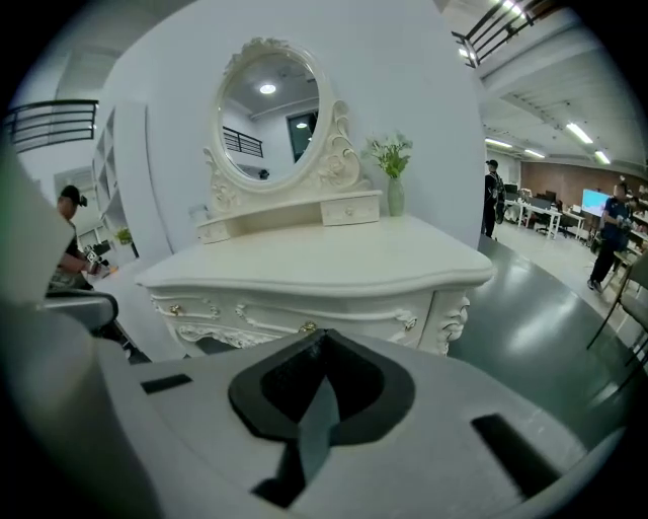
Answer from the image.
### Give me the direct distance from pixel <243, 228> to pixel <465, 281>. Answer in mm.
about 716 millimeters

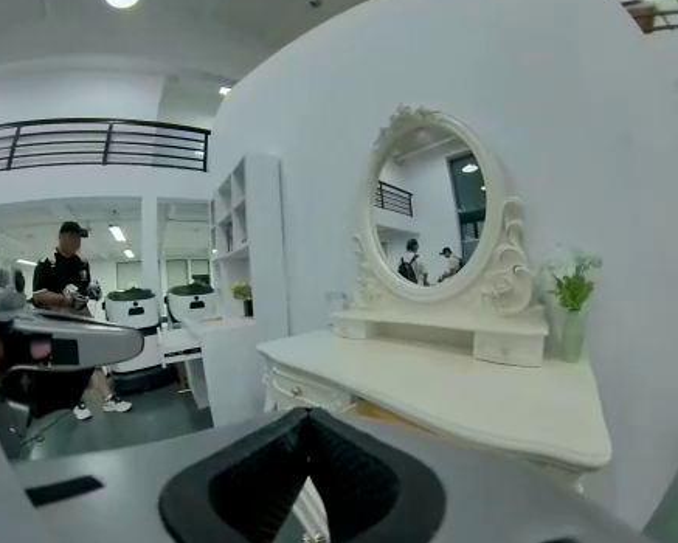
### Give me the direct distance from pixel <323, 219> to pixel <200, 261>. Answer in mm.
about 4224 millimeters

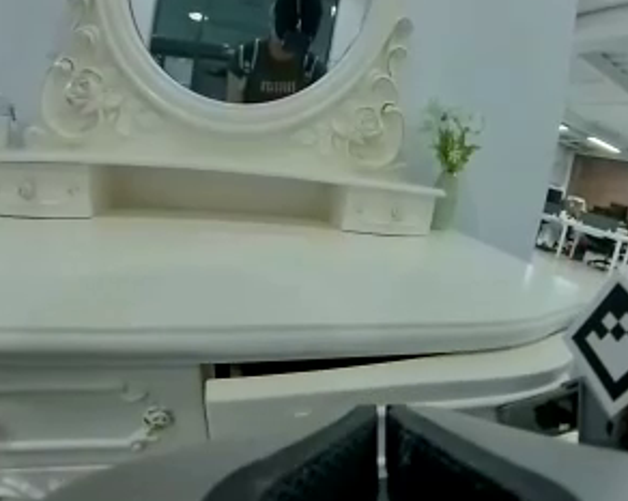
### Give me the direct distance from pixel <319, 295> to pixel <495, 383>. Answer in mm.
about 172 millimeters

